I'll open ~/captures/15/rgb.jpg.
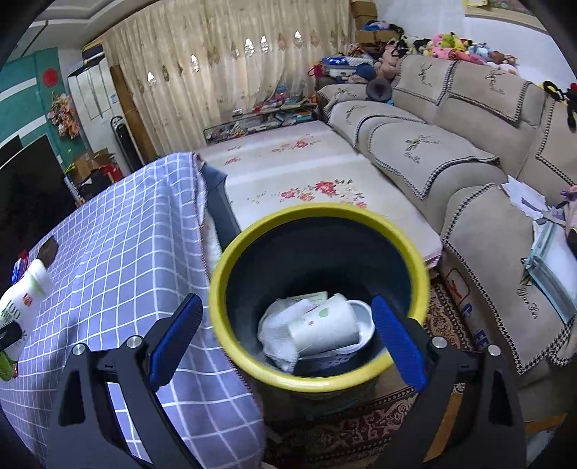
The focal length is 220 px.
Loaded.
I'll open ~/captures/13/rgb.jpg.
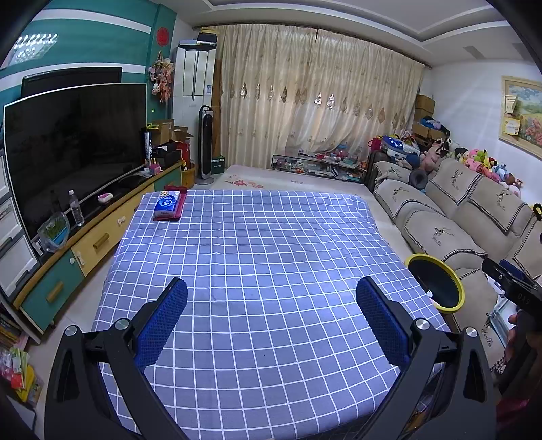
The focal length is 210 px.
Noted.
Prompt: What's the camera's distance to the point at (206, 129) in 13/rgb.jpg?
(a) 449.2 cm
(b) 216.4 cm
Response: b

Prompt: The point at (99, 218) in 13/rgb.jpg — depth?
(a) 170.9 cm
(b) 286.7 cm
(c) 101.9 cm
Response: c

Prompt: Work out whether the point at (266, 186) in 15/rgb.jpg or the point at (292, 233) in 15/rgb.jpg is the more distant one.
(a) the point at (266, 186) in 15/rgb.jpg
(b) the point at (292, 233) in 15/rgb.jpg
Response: a

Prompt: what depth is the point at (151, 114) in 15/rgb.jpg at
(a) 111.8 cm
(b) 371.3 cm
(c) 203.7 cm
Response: c

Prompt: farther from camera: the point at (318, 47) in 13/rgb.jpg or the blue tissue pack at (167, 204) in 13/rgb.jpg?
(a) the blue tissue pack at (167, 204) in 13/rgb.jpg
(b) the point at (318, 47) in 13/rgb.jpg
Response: b

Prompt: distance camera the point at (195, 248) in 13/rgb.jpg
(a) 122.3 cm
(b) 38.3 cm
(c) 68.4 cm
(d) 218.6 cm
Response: b

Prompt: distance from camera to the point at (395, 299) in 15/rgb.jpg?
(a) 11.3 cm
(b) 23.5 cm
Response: b

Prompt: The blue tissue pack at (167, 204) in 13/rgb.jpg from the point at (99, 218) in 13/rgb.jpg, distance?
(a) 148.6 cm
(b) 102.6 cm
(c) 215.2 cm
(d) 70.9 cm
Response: b

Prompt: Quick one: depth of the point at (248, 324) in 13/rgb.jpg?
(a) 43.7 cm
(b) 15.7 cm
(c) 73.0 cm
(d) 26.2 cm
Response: d

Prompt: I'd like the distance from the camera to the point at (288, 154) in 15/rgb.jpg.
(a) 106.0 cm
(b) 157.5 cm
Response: b

